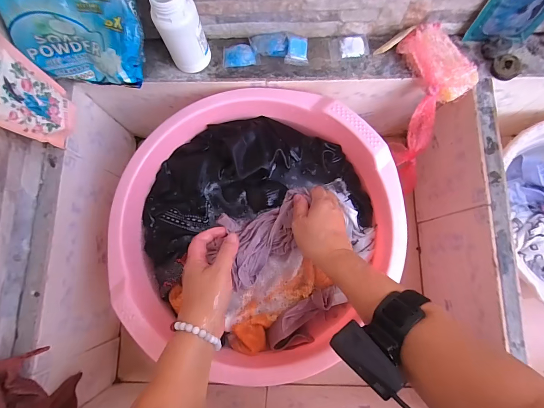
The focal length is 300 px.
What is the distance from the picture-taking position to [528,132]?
0.520 meters

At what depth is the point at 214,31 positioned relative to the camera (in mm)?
451

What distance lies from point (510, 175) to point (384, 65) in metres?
0.337

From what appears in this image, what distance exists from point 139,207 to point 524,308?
0.826 metres

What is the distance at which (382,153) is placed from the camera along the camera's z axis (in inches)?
16.54

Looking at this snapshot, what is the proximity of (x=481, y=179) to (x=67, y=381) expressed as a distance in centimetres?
64.8

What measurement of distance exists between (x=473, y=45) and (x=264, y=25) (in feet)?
1.019

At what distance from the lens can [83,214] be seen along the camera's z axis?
48.4 cm

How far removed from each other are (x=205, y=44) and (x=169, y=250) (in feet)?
0.988

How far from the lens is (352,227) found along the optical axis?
17.62 inches

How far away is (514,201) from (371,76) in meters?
0.368

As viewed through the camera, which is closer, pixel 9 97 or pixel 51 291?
pixel 9 97

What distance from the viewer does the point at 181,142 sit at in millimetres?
481

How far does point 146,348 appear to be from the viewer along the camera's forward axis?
0.388 m

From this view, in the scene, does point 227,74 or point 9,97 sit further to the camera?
point 227,74

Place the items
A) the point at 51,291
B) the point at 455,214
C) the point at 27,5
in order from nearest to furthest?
the point at 27,5
the point at 51,291
the point at 455,214

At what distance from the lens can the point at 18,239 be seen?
402 mm

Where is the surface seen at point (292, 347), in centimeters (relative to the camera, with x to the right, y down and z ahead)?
(2.8, 19.9, 42.1)

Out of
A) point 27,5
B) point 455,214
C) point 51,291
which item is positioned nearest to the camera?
point 27,5

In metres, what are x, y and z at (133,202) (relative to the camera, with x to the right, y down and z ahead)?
(-0.204, -0.002, 0.446)

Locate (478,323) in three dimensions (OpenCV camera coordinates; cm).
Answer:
(28.3, 16.4, 41.6)

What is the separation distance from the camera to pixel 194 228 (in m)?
0.456
